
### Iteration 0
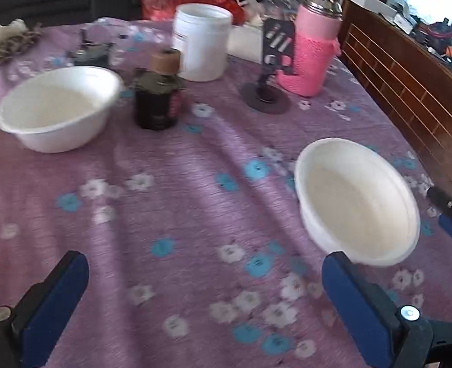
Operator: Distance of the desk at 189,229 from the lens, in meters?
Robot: 0.253 m

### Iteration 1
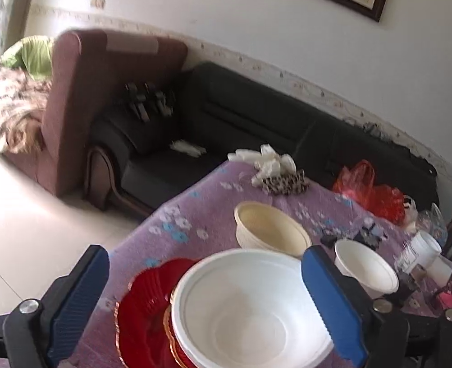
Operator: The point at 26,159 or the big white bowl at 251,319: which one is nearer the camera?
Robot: the big white bowl at 251,319
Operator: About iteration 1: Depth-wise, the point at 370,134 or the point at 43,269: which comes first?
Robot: the point at 43,269
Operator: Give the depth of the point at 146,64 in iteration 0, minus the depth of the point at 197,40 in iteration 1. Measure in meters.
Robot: -1.384 m

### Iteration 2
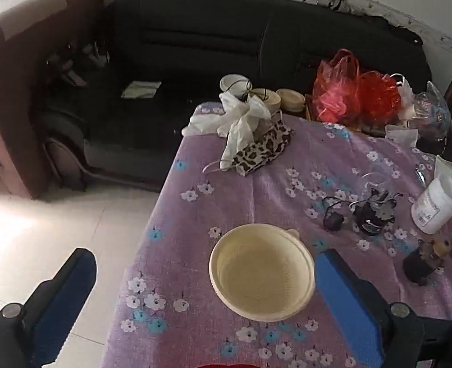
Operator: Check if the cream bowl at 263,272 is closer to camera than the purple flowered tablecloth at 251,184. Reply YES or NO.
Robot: YES
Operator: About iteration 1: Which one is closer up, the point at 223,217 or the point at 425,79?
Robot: the point at 223,217
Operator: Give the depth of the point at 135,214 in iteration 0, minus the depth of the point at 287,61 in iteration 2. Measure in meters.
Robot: -1.002 m
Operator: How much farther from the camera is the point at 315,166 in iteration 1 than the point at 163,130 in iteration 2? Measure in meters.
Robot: 0.434 m
